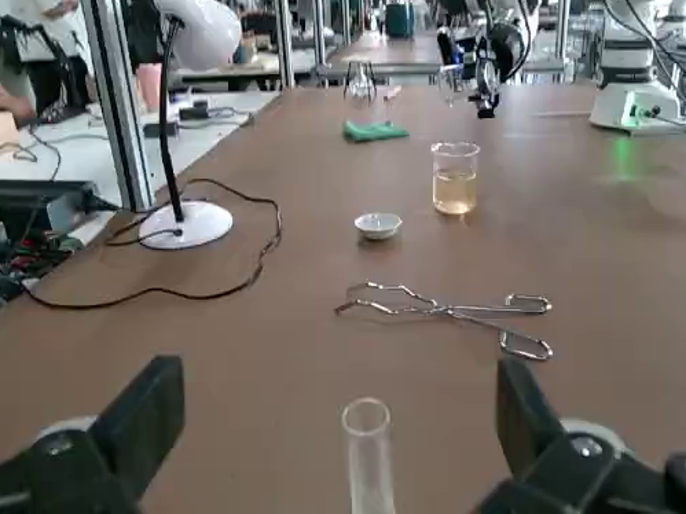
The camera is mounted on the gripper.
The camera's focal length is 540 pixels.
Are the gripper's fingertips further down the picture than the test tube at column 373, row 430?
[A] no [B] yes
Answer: A
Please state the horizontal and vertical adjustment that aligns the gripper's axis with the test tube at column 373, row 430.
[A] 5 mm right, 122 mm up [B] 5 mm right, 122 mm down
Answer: B
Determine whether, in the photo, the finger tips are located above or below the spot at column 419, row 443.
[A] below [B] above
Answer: B
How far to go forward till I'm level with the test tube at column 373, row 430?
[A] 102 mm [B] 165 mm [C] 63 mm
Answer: B
